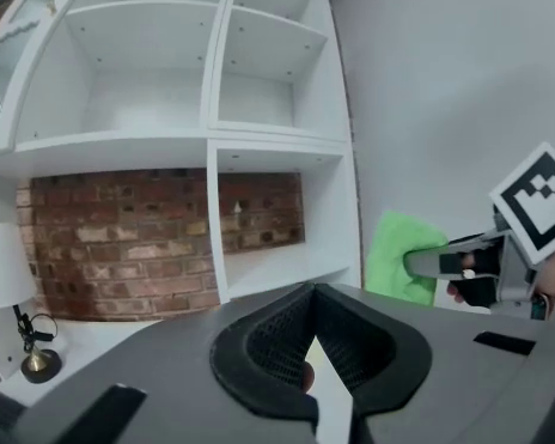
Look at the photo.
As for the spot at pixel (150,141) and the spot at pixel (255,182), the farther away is the spot at pixel (255,182).
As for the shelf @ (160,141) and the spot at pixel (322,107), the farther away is the spot at pixel (322,107).
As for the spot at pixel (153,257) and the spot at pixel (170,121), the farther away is the spot at pixel (153,257).
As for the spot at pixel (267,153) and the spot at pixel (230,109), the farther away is the spot at pixel (230,109).
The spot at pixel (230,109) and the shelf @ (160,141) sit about 32 cm from each other.
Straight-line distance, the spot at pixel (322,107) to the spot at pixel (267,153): 23 cm.
